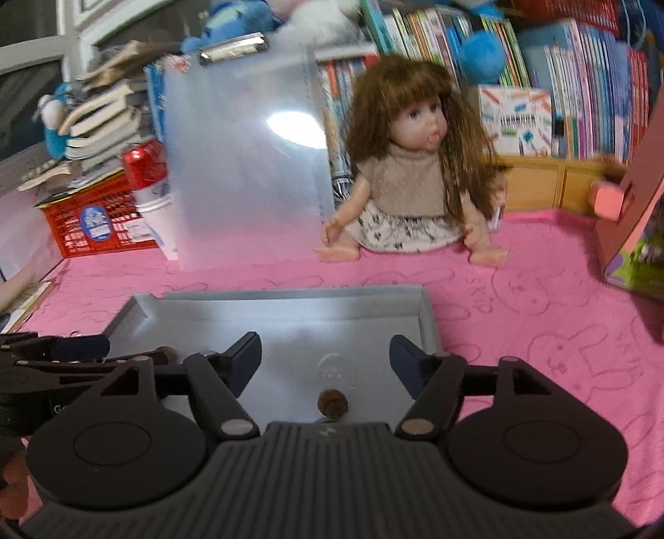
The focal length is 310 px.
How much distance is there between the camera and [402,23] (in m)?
0.34

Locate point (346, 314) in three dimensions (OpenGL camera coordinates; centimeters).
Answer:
(1.6, -4.3, -26.4)

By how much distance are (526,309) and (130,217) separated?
594 mm

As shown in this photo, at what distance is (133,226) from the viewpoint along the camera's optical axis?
0.47 m

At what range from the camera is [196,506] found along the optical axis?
33mm

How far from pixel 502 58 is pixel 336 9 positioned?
9.87 inches

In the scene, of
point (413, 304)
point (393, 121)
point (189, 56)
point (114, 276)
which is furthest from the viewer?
point (114, 276)

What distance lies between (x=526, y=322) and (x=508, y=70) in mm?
365

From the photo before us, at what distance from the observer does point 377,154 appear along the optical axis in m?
0.33

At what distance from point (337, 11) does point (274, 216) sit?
13.03 inches

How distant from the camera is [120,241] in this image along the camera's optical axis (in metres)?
0.50

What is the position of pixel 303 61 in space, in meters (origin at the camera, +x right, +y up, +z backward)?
(-0.032, 0.267, -0.346)

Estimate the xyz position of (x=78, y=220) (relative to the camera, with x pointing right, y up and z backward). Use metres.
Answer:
(-0.524, 0.090, -0.488)

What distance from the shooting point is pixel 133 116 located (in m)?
0.37

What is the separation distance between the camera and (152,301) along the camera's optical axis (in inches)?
11.63

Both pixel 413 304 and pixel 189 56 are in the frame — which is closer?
pixel 413 304

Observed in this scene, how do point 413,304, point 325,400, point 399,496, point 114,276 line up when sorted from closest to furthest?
point 399,496
point 325,400
point 413,304
point 114,276

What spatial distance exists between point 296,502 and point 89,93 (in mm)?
716

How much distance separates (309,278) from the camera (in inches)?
13.43

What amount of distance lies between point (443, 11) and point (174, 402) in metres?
0.57

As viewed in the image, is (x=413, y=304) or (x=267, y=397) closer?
(x=267, y=397)

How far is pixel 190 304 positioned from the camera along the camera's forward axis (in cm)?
28.7
